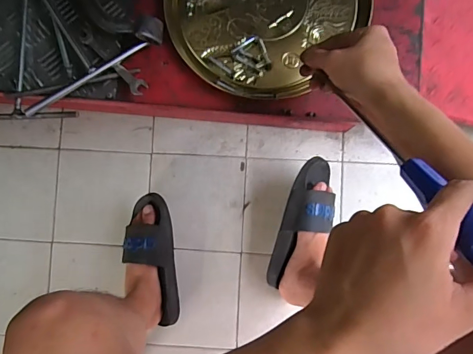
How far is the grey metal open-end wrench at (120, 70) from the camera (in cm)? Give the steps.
Opposite edges: (83, 29), (143, 90)
True size across the view ≈ 11.2 cm
Size in pixels = √((143 − 83)² + (90 − 29)²) = 86 px
Focal length ≈ 400 px
Depth = focal length × true size ÷ size in pixels = 400 × 11.2 ÷ 86 = 52.1 cm
